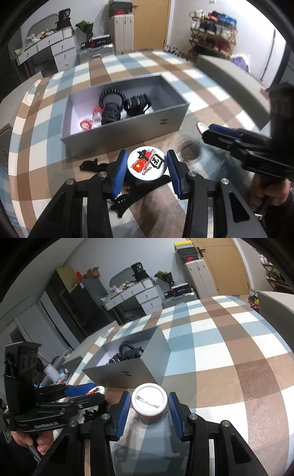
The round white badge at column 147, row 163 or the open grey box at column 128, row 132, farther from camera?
The open grey box
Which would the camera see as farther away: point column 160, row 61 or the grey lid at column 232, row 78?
Point column 160, row 61
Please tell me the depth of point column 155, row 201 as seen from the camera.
13 cm
